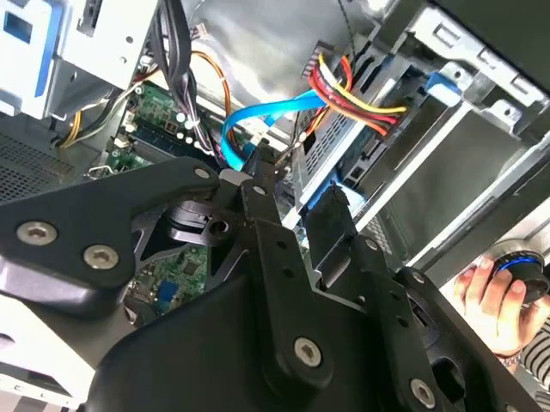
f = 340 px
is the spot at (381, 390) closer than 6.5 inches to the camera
Yes.

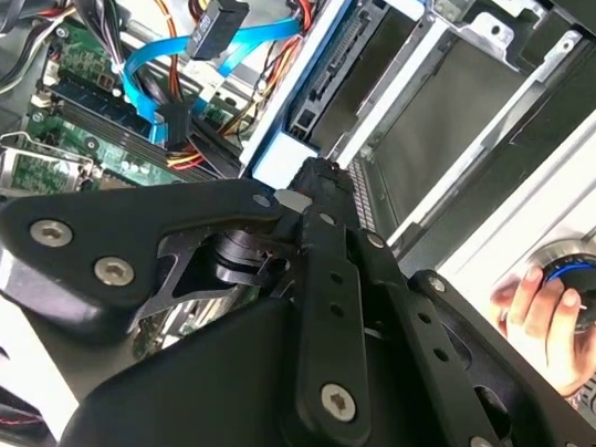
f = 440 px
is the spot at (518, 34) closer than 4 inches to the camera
No.

